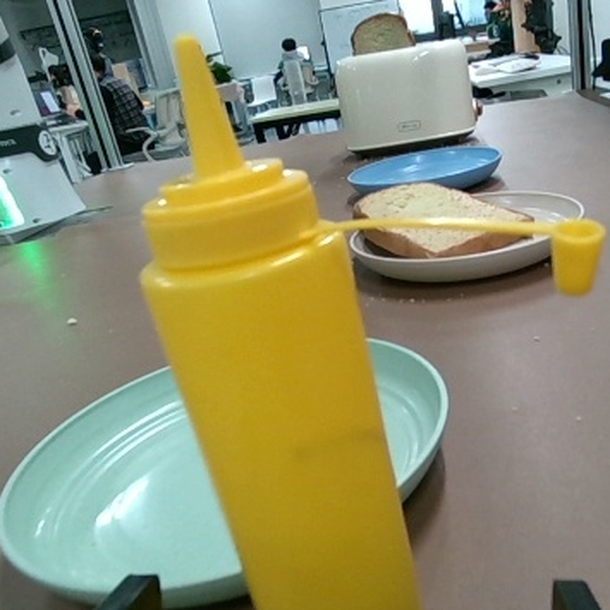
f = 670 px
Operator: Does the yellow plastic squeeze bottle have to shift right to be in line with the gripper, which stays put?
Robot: Yes
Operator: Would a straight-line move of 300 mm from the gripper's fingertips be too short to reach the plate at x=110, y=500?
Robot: No
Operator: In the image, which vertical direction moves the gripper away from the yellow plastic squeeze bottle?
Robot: Down
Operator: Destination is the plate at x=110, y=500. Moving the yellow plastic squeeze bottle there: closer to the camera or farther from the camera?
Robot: Farther
